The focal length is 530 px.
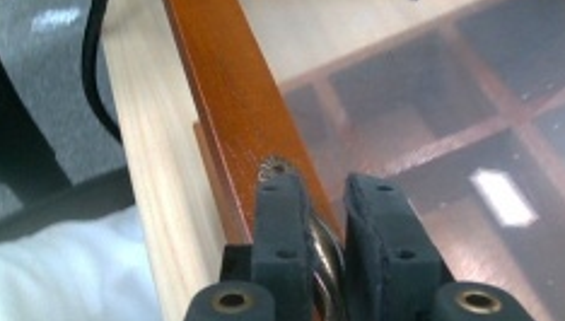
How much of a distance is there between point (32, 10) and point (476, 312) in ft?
6.354

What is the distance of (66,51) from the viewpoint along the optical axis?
1574 millimetres

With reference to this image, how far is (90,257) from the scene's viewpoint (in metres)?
0.365

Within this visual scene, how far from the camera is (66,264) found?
0.364 meters

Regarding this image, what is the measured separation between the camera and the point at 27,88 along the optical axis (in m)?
1.538

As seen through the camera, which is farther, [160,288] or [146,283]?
[146,283]

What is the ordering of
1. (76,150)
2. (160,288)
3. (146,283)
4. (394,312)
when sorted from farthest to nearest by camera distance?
(76,150), (146,283), (160,288), (394,312)

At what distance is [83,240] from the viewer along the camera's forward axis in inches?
14.89

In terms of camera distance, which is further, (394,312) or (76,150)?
(76,150)

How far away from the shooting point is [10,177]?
52.4cm

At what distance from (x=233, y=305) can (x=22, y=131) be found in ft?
1.588

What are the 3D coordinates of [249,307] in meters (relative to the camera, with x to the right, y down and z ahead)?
(-0.004, 0.020, 0.070)

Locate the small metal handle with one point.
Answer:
(322,259)

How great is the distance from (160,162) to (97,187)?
211mm

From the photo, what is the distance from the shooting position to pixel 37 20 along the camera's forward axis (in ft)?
5.577

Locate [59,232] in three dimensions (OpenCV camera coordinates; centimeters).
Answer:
(-17.0, 5.5, 39.4)

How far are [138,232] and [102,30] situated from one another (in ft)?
0.519

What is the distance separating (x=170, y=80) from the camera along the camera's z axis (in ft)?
1.170
